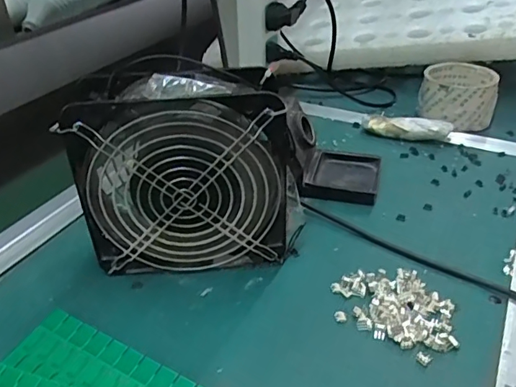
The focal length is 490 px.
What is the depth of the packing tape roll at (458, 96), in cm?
59.0
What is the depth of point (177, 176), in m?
0.344
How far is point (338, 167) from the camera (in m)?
0.445
